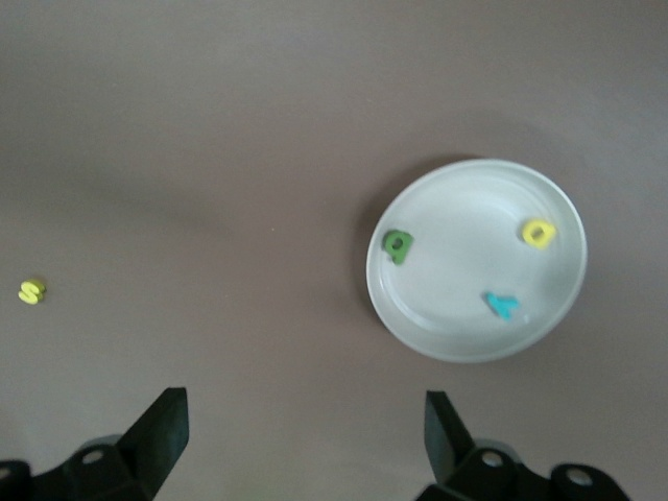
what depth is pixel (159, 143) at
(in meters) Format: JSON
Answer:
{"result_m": 0.37}
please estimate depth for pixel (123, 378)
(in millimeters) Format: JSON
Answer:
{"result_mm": 469}
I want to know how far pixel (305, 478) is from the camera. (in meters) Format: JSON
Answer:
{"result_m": 0.51}
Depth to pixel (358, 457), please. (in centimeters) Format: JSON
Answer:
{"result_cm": 49}
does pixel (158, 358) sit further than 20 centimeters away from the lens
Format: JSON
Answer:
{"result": true}
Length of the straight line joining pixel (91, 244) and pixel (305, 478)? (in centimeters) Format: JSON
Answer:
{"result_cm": 37}
